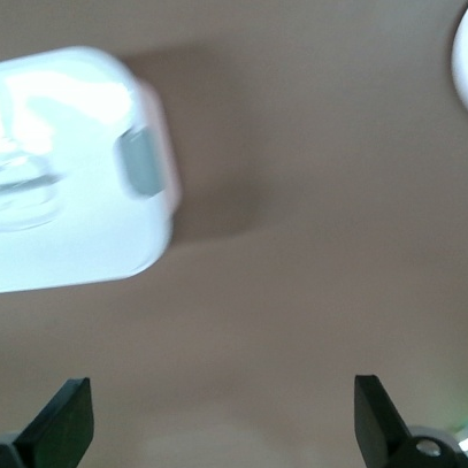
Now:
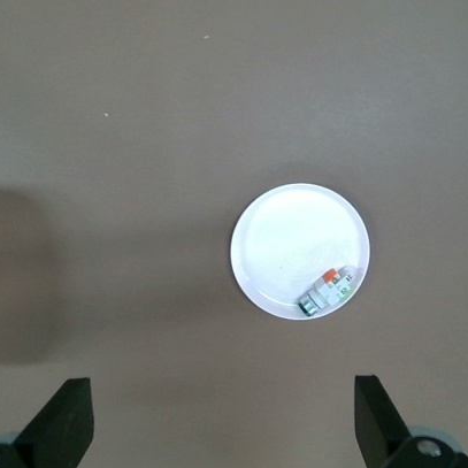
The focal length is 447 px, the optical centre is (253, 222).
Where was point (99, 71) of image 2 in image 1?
out of view
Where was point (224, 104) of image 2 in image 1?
out of view
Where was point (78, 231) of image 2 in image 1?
[271, 77]
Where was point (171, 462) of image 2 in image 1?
[401, 315]
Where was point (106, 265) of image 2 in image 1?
[306, 109]
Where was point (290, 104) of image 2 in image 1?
out of view
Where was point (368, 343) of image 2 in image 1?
out of view
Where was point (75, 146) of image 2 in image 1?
out of view
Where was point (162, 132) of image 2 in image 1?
out of view
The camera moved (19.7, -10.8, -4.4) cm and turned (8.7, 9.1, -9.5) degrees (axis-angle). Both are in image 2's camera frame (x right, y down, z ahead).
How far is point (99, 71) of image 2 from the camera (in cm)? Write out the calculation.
Same point in image 1: out of view, so can't triangulate
Depth: about 58.6 cm
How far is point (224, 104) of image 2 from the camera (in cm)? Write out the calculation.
Same point in image 1: out of view, so can't triangulate
Depth: about 58.8 cm
